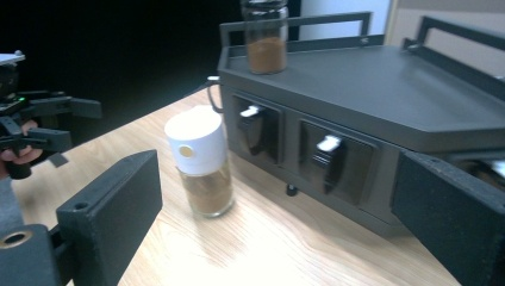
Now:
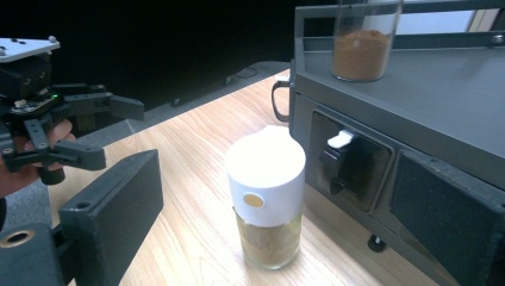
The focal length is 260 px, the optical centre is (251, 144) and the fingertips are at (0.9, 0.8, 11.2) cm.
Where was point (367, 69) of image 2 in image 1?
[271, 64]
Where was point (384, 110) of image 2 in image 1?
[277, 86]
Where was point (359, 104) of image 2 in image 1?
[263, 86]
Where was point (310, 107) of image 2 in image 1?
[230, 93]
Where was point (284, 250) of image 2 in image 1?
[218, 196]
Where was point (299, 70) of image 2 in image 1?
[221, 67]
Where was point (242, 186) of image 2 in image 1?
[176, 141]
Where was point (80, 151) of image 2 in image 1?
[50, 135]
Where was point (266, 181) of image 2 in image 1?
[195, 135]
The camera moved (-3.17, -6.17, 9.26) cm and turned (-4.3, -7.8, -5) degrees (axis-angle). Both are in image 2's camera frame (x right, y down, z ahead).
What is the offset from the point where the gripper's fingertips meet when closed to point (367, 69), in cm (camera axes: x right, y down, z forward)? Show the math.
Same point in image 1: (271, 64)
Lens distortion: small
Corrected for the turn = (271, 64) rotated by (4.3, 7.8, 5) degrees = (316, 44)
Parallax in x = 316 - 367 = -51 px
Pixels from centre = 316 - 251 = 65 px
Depth = (focal length · move right - pixels from centre · move ahead) / parallax = (260 · (-3.17) - 65 · 9.26) / (-51) = (-824.2 - 601.9) / (-51) = -1426.1 / (-51) = 28.0 cm
Right of the camera = (x - centre x) · depth / focal length = (367 - 251) · 28.0 / 260 = 12.5 cm
Down from the camera = (y - centre y) · depth / focal length = (69 - 144) · 28.0 / 260 = -8.1 cm
Offset = (right, down, depth) - fingertips = (12.5, -8.1, 28.0) - (0.9, 0.8, 11.2) = (11.6, -8.9, 16.8) cm
Between the fingers? no
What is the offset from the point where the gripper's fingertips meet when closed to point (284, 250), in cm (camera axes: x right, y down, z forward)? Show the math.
Same point in image 1: (218, 196)
Lens distortion: small
Corrected for the turn = (218, 196) rotated by (4.3, 7.8, 5) degrees = (250, 174)
Parallax in y = 174 - 250 = -76 px
Pixels from centre = 174 - 144 = 30 px
Depth = (focal length · move down - pixels from centre · move ahead) / parallax = (260 · (-6.17) - 30 · 9.26) / (-76) = (-1604.2 - 277.8) / (-76) = -1882 / (-76) = 24.8 cm
Right of the camera = (x - centre x) · depth / focal length = (284 - 251) · 24.8 / 260 = 3.1 cm
Down from the camera = (y - centre y) · depth / focal length = (250 - 144) · 24.8 / 260 = 10.1 cm
Offset = (right, down, depth) - fingertips = (3.1, 10.1, 24.8) - (0.9, 0.8, 11.2) = (2.2, 9.3, 13.6) cm
Between the fingers? no
